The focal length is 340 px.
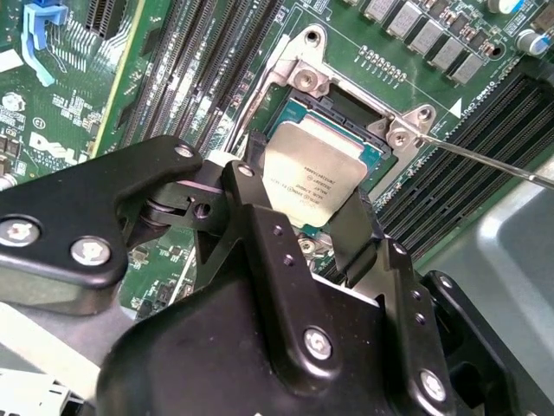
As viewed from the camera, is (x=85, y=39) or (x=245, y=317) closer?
(x=245, y=317)

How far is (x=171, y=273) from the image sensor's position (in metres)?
0.198

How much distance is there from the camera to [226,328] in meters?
0.064

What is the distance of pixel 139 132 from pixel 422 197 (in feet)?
0.433

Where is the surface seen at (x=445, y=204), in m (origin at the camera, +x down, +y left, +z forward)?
(-0.001, -0.082, 0.164)

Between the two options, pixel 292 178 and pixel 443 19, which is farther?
pixel 292 178

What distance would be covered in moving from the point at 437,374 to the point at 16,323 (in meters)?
0.082

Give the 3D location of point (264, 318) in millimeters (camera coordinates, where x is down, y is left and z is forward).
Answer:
(22, 2, 68)

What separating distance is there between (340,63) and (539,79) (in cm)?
7.0

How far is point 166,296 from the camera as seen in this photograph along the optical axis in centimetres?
21.0

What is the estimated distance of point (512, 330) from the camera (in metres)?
0.138

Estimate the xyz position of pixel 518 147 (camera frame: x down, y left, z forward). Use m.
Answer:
(-0.025, -0.105, 0.147)

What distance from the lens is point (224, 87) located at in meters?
0.135

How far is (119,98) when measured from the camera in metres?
0.112

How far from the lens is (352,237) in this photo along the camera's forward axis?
0.137 metres

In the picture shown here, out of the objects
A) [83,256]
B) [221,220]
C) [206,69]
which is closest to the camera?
[83,256]

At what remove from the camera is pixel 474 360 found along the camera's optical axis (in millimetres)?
98

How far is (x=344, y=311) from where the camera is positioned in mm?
84

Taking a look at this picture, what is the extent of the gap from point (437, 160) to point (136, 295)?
0.603ft

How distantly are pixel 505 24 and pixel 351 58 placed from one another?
0.055 m

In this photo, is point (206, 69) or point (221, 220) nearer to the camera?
point (221, 220)

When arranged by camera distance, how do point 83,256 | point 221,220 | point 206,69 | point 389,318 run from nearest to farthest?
point 83,256 → point 389,318 → point 221,220 → point 206,69

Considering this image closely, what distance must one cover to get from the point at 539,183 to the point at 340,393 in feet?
0.263
